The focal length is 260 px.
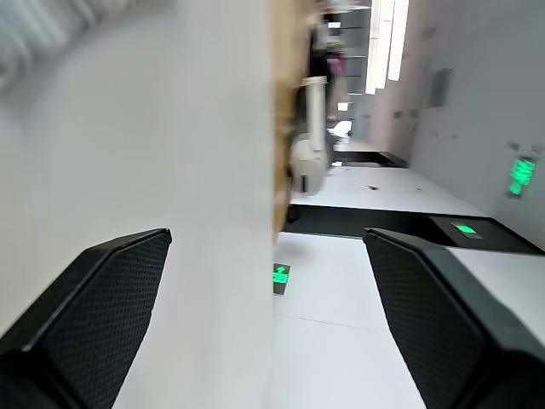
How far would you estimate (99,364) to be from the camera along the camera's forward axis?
0.063 m

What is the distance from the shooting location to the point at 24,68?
0.084m

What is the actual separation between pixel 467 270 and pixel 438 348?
0.065ft

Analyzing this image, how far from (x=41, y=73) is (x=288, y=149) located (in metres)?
0.514

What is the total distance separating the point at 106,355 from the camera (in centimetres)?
6.6

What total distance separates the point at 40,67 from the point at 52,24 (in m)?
0.017

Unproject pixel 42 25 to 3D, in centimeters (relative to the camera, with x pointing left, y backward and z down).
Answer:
(7.9, -8.7, -6.7)

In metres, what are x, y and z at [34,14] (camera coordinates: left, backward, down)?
(0.079, -0.083, -0.069)

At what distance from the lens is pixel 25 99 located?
0.281 ft

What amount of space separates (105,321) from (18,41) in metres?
0.094

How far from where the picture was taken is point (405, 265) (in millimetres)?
73

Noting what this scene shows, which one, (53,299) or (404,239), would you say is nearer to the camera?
(53,299)

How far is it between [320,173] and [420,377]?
507 millimetres

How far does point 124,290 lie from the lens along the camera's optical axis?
7.3cm

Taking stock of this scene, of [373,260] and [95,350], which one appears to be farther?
[373,260]

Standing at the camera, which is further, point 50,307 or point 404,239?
point 404,239

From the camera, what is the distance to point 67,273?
6.2cm

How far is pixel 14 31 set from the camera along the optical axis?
7.9cm

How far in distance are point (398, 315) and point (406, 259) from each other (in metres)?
0.020

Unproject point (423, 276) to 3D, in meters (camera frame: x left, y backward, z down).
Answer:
(-0.039, -0.065, 0.014)

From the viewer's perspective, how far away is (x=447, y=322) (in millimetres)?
59
